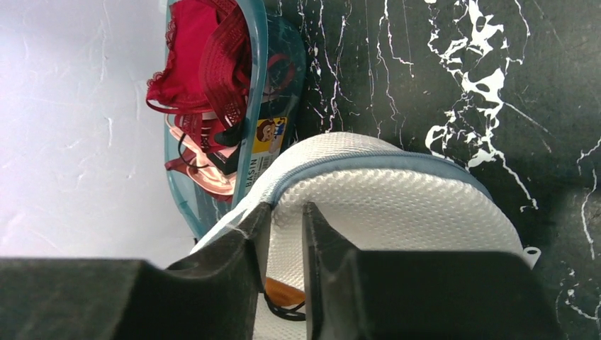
Q: Please compare the spot at pixel <551, 73> and the spot at pixel <381, 182> and say which is nearer to the camera.
A: the spot at pixel <381, 182> B: the spot at pixel <551, 73>
A: A
Q: Work out how far the spot at pixel <393, 171> is from the camera's viewpoint.
A: 24 cm B: 15 cm
A: B
Q: What is the distance between the camera and the spot at pixel <450, 159>?
A: 35 cm B: 16 cm C: 24 cm D: 11 cm
A: C
Q: Which of the two, the spot at pixel <335, 217> or the spot at pixel <438, 145>, is further from the camera?
A: the spot at pixel <438, 145> B: the spot at pixel <335, 217>
A: A
Q: Could you work out the distance between the spot at pixel <393, 171> and the spot at pixel <450, 159>?
A: 12 cm B: 19 cm
A: A
Q: Please tell me the depth of the spot at pixel <127, 326> as seen from the camera.
A: 1 cm B: 4 cm C: 2 cm
A: B
